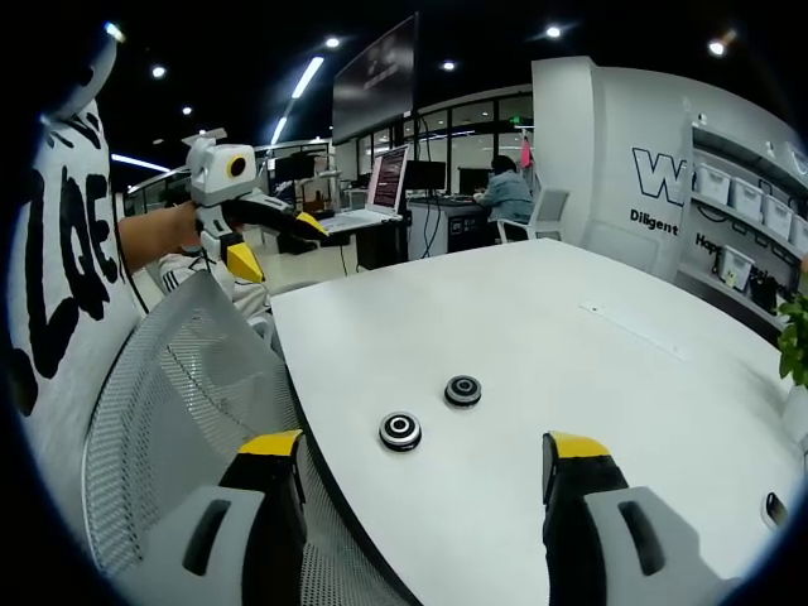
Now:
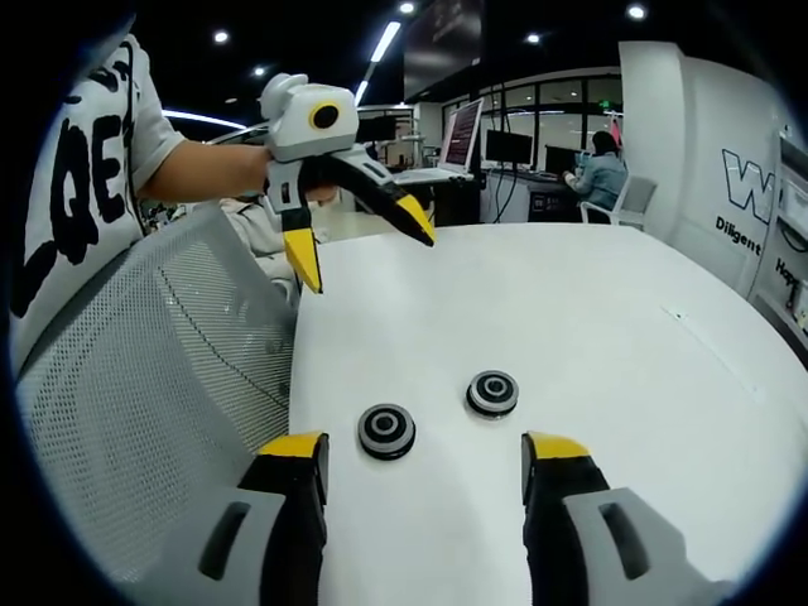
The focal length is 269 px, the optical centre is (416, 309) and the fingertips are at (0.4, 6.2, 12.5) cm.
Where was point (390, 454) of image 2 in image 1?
[406, 446]
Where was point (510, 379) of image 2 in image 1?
[473, 379]
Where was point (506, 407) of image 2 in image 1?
[475, 397]
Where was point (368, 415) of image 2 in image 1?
[386, 420]
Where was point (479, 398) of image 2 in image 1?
[454, 394]
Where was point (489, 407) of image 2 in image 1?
[462, 399]
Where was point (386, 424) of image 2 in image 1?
[401, 425]
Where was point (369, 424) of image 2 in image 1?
[388, 426]
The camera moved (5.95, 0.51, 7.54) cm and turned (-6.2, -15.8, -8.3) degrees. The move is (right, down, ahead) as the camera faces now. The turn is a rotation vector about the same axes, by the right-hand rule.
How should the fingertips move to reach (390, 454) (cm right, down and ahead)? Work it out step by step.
In image 1: (406, 446)
Lens distortion: significant, but it mostly cancels in the depth
With the camera's turn undone = (406, 446) rotated by (6.2, 15.8, 8.3) degrees = (463, 416)
Parallax in x = 463 - 390 = 73 px
Pixels from centre = 463 - 416 = 47 px
Depth = (focal length · move right - pixels from centre · move ahead) / parallax = (269 · 5.95 - 47 · 7.54) / 73 = (1600.55 - 354.38) / 73 = 1246.17 / 73 = 17.1 cm
Right of the camera ≈ -1.9 cm
Down from the camera ≈ 10.3 cm
From the fingertips = (right, down, depth) - fingertips = (-1.9, 10.3, 17.1) - (0.4, 6.2, 12.5) = (-2.3, 4.1, 4.6) cm
If I closed now, would that point be between the fingertips? no
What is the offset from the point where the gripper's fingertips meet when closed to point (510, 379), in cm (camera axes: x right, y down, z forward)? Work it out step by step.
In image 1: (473, 379)
Lens distortion: too large to triangulate
Depth ≈ 21.5 cm
Right of the camera ≈ 8.0 cm
Down from the camera ≈ 6.0 cm
From the fingertips = (right, down, depth) - fingertips = (8.0, 6.0, 21.5) - (0.4, 6.2, 12.5) = (7.6, -0.2, 9.0) cm
If I closed now, would that point be between the fingertips? no
